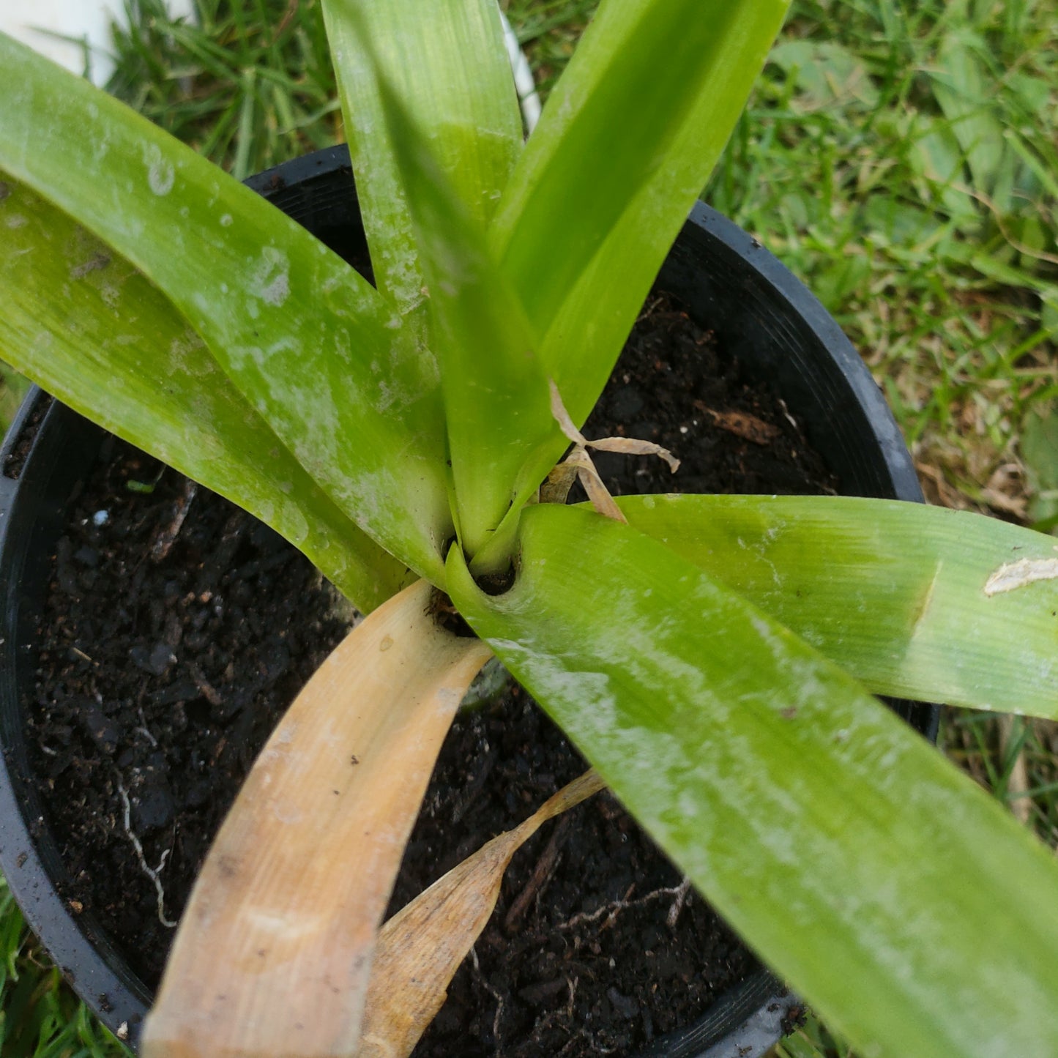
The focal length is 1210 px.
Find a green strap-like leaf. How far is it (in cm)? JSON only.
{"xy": [472, 344], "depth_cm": 24.0}
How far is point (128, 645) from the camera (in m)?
0.370
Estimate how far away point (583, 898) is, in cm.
35.8
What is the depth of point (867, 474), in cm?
37.3
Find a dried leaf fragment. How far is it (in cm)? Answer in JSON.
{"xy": [606, 441], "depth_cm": 29.2}
